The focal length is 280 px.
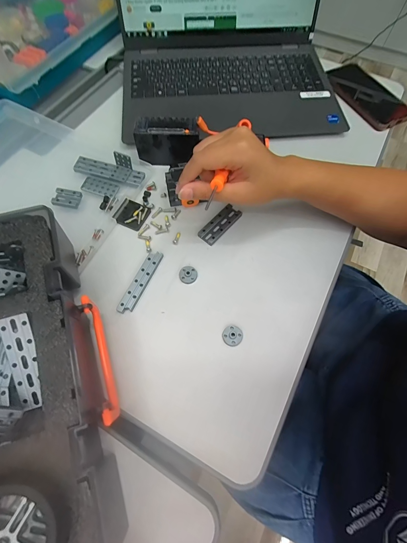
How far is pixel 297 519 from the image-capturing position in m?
0.375

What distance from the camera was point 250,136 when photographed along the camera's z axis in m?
0.263

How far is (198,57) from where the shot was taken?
1.643 ft

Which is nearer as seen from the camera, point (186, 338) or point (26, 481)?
point (26, 481)

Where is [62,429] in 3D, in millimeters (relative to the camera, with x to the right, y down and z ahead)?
(-106, 119, 207)

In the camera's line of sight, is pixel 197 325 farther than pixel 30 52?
No

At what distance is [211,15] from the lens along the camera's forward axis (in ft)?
1.616

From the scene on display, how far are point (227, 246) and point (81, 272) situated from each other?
183 millimetres

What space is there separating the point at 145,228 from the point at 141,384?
189mm

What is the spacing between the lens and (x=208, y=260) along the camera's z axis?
0.347 metres

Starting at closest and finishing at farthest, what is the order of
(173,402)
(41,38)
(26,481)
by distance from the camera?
(26,481) < (173,402) < (41,38)

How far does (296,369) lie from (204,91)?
1.492 feet

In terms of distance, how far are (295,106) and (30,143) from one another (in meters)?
0.426

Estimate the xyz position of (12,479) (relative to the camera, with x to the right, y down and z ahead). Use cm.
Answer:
(-13.6, 14.7, 19.6)

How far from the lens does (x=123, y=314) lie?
1.036 ft

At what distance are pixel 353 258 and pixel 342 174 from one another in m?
0.804

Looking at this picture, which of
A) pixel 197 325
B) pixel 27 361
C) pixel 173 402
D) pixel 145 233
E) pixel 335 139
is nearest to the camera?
pixel 27 361

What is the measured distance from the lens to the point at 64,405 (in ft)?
0.700

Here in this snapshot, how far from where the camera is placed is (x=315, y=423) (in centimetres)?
39.3

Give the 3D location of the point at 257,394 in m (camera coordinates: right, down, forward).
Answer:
(0.057, 0.130, 0.294)

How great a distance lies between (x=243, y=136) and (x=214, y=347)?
21.8cm

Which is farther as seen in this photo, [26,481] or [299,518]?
[299,518]

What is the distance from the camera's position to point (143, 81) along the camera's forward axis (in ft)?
1.550
